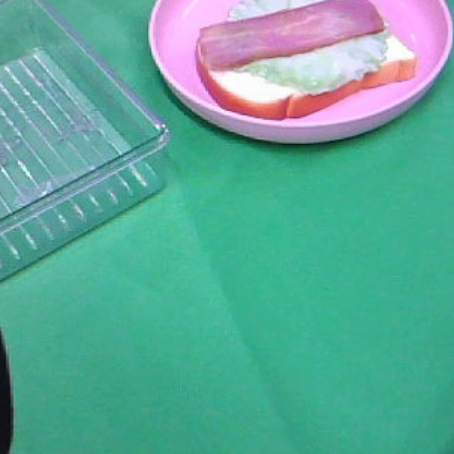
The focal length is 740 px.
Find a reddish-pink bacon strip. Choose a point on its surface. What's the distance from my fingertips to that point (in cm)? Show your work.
Where the fingertips would meet: pixel (242, 372), depth ≈ 12.1 cm
Reddish-pink bacon strip: pixel (231, 45), depth ≈ 50.8 cm
Ahead = object depth − fingertip depth = 50.8 − 12.1 = 38.7 cm
Right of the fingertips ≈ -0.8 cm
Down from the fingertips ≈ -12.3 cm
Distance = √(ahead² + right² + down²) = √(38.7² + (-0.8)² + (-12.3)²) = 40.6 cm
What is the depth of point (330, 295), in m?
0.410
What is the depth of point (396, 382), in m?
0.377
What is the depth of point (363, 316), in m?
0.402
